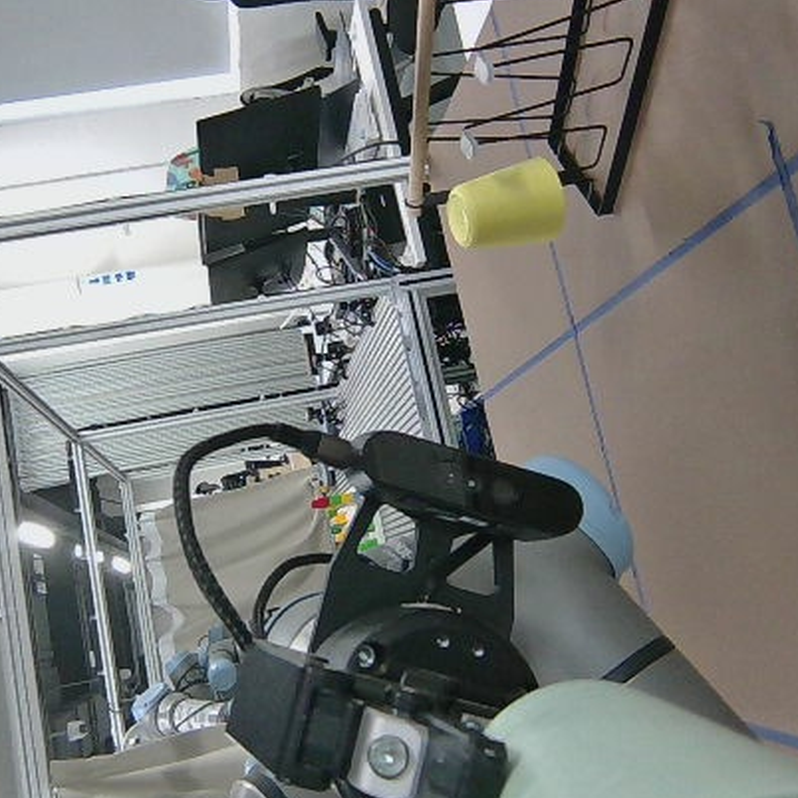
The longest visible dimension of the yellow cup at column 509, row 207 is 10 centimetres.
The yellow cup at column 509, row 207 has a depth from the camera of 79 centimetres.
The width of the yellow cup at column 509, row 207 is 6 centimetres.
